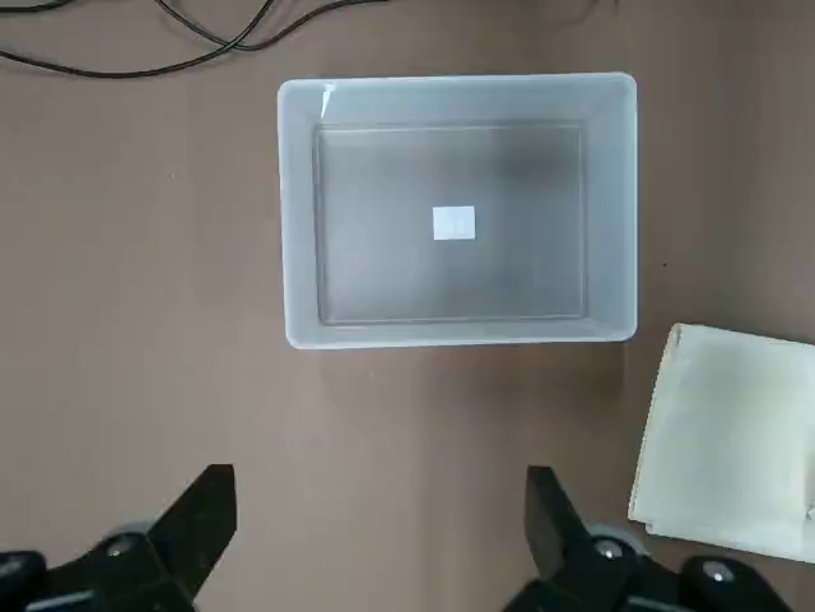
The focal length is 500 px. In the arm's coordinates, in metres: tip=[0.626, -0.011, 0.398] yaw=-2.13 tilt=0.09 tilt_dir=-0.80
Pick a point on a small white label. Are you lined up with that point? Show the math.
Small white label: at (453, 222)
Spot straight below the gripper: (400, 344)
Error right in the image: about 0.059 m
Error up in the image: about 0.136 m
Image right, in the arm's axes = (cos(yaw), sin(yaw)) = (cos(-2.13), sin(-2.13)) = (-0.531, -0.848)
Image up, in the arm's axes = (-sin(yaw), cos(yaw)) = (0.848, -0.531)
Move = error right * image right + error up * image up = 0.059 * (-0.531, -0.848) + 0.136 * (0.848, -0.531) = (0.084, -0.122) m
Goal = tip + move = (0.626, -0.011) + (0.084, -0.122) = (0.710, -0.133) m
Distance to move = sqrt(0.084^2 + (-0.122)^2) = 0.148 m
Lined up (within 0.02 m)? 0.148 >= 0.02, so no
